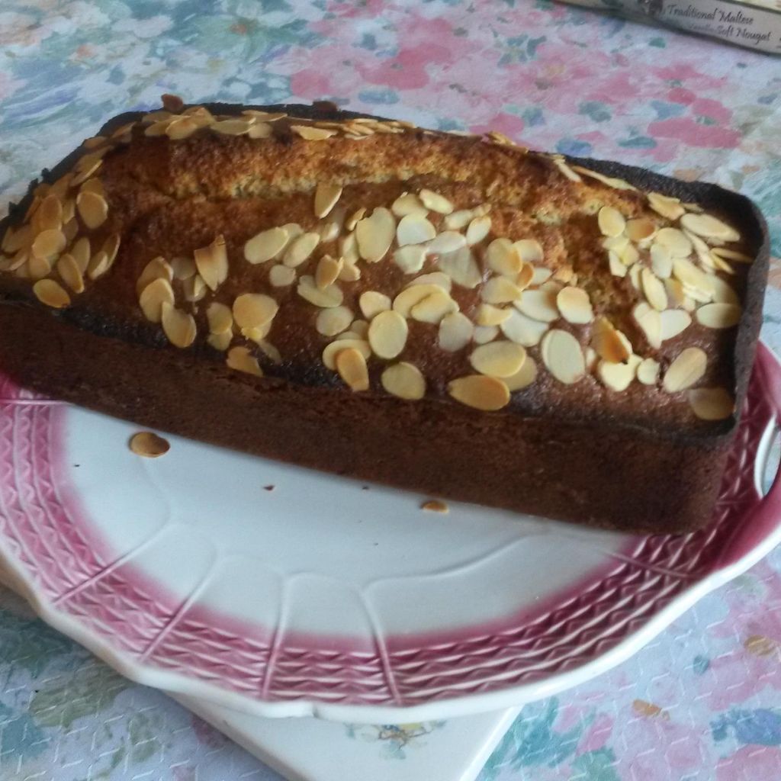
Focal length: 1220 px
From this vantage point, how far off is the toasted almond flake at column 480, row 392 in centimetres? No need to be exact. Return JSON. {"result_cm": 39}
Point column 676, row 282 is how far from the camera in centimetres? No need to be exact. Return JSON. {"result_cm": 40}
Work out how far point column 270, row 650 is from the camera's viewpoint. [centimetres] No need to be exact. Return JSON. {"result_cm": 38}
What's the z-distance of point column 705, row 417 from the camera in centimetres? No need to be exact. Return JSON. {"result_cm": 39}
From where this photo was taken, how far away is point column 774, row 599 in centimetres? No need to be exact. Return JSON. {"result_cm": 42}
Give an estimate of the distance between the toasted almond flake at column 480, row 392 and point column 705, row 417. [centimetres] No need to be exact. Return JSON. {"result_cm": 7}
